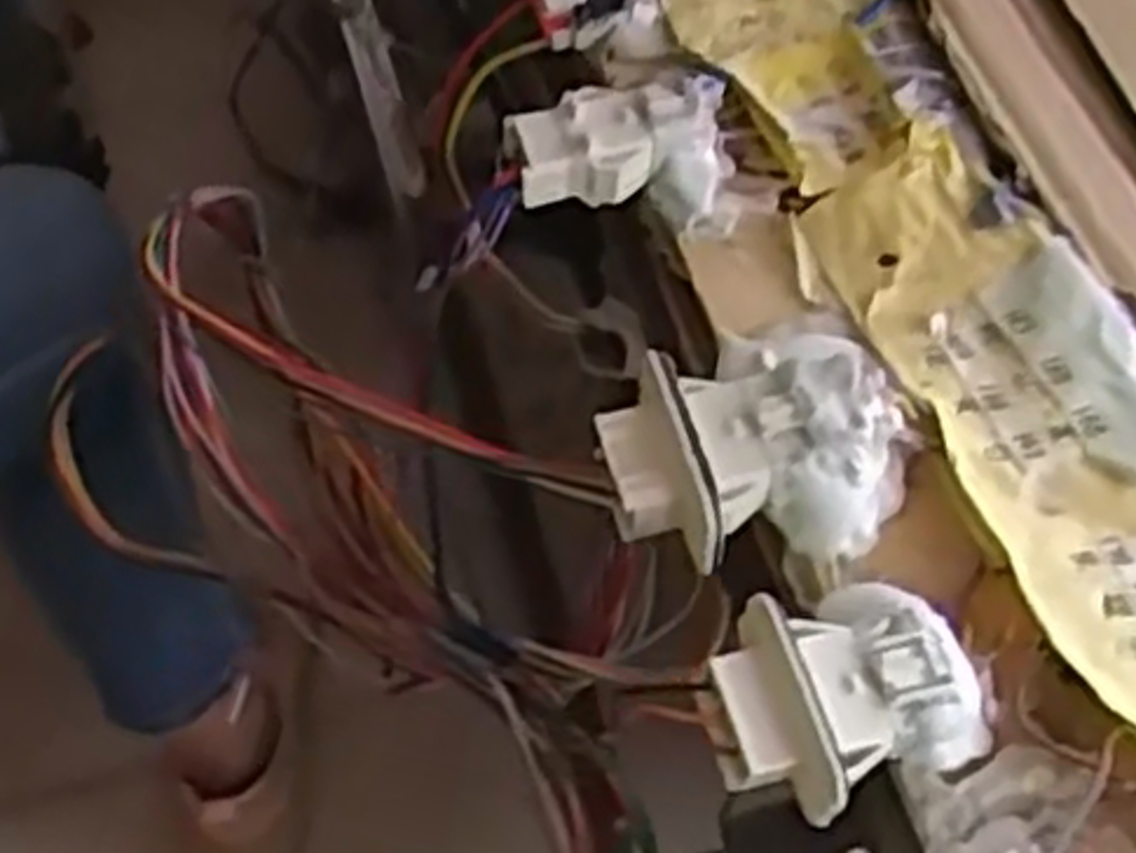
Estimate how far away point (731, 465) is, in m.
0.303
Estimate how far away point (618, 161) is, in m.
0.345
